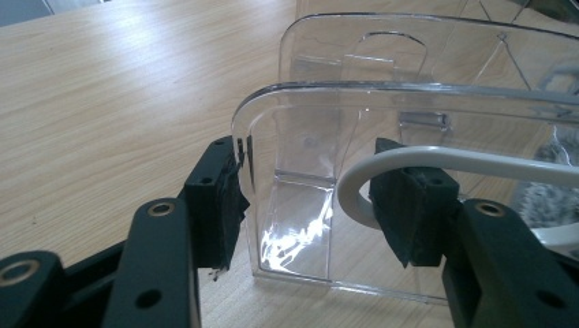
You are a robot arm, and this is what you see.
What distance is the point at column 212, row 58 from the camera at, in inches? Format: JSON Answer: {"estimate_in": 12.5}
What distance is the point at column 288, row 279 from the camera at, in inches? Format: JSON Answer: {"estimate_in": 7.1}
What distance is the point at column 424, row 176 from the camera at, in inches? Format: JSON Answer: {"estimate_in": 3.2}
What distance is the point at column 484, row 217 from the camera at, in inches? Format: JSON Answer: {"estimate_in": 2.7}
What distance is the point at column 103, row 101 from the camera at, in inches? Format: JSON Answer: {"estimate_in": 10.7}
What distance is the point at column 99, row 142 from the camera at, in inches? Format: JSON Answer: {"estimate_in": 9.5}
